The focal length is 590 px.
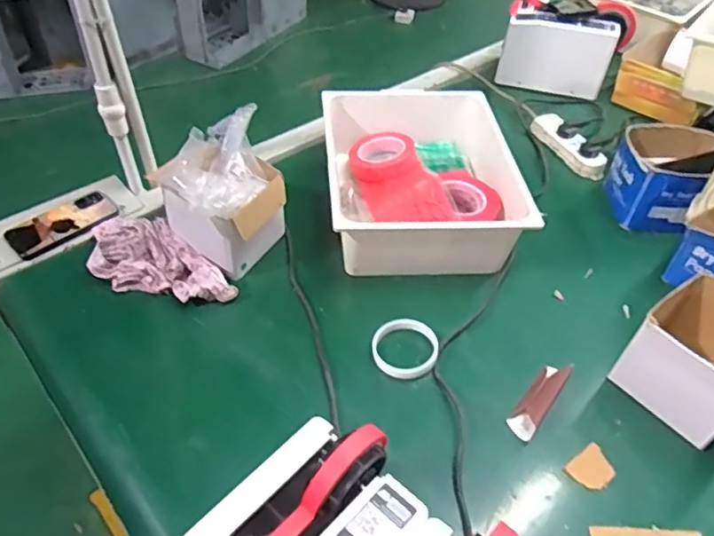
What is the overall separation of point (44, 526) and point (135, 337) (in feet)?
2.776

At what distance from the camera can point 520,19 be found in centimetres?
121.8

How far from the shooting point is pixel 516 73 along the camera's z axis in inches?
50.19

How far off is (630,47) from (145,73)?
207.1 cm

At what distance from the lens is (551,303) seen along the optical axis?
33.69 inches

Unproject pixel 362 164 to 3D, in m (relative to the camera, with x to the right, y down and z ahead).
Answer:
(0.009, -0.178, 1.024)

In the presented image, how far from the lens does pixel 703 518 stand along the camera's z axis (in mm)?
652

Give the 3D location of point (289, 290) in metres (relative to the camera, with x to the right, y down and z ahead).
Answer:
(-0.096, 0.032, 0.836)

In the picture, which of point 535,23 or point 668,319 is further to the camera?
point 535,23

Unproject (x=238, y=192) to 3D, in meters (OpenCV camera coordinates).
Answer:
(-0.160, -0.102, 0.789)

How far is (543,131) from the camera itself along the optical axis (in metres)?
1.153

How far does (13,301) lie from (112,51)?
37.9 cm

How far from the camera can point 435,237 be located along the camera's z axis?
0.810 m

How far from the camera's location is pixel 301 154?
1.059 metres

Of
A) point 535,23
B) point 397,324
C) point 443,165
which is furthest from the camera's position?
point 535,23

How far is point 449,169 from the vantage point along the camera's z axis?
1.023 meters

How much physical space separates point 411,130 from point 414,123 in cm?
1.2

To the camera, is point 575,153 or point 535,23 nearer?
point 575,153

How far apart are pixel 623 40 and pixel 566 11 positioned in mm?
127

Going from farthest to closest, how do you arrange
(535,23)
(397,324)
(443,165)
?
(535,23), (443,165), (397,324)

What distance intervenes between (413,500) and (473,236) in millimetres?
403

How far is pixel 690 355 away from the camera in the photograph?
2.225ft

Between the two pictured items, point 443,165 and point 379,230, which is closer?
point 379,230
